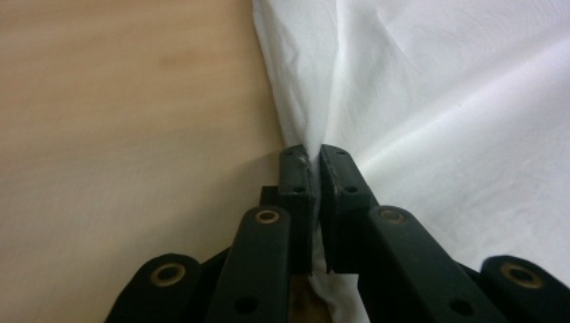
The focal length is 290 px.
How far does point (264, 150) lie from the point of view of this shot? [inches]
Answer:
about 4.6 inches
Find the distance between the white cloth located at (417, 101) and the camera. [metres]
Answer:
about 0.133 metres
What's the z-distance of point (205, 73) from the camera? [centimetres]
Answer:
about 12.6 centimetres
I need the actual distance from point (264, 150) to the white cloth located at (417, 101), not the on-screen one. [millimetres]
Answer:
about 74 millimetres
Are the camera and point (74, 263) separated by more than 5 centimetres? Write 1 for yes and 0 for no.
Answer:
1
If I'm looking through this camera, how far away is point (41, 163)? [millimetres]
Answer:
about 99 millimetres
